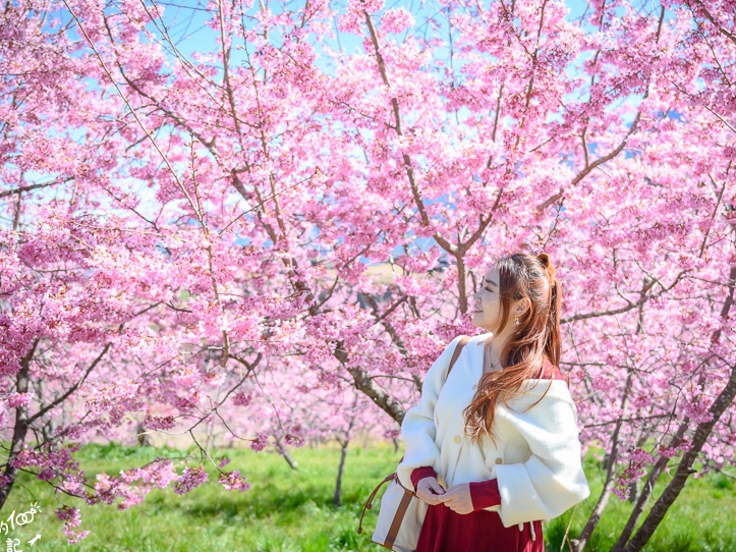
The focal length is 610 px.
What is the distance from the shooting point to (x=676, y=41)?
14.3 ft

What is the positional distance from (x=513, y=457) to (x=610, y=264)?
3.18 metres

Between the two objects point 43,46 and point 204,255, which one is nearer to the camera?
point 204,255

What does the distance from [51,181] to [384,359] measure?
336 cm

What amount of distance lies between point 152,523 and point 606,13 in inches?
289

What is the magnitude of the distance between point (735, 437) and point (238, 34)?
506 centimetres

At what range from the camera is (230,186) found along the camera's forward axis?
5.21m

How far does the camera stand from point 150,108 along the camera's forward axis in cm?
519

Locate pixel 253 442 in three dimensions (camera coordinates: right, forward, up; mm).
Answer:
(-827, 4597, -1216)

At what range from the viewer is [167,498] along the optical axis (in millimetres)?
8887

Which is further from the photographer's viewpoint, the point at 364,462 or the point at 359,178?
the point at 364,462

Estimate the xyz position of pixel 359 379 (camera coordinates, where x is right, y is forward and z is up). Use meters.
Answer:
(-0.05, 4.09, -0.68)

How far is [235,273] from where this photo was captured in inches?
175

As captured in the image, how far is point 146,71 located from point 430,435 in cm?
414

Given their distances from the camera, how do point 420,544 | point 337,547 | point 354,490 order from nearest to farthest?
point 420,544
point 337,547
point 354,490

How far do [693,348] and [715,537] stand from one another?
3733 millimetres

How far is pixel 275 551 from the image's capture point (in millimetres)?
6118

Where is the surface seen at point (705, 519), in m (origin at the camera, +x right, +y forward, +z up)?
(4.35, 7.66, -3.14)

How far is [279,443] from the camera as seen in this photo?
204 inches

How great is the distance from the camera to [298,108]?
5066 millimetres

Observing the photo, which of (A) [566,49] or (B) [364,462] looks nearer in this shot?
(A) [566,49]

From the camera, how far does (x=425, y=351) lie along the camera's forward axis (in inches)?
161

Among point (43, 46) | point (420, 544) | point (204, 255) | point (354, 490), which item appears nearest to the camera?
point (420, 544)
